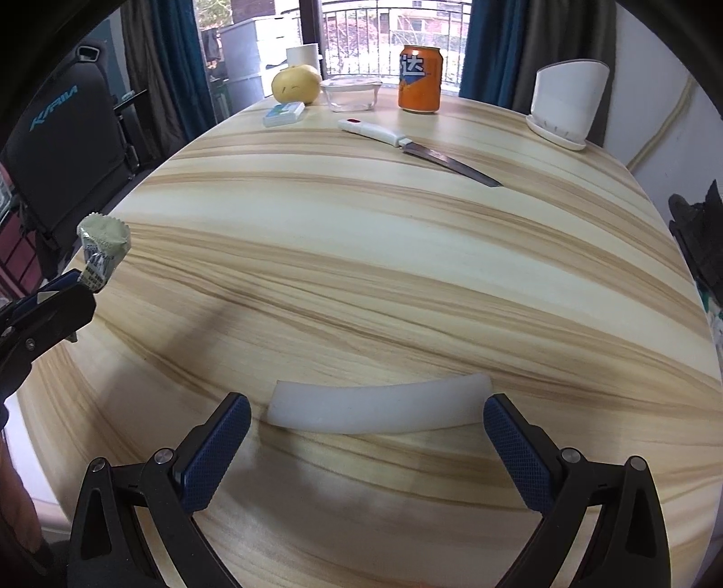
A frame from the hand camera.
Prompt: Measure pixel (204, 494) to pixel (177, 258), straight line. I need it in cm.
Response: 18.1 cm

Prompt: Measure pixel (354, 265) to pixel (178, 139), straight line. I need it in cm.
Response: 205.0 cm

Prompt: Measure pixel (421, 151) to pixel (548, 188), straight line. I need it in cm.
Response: 13.7 cm

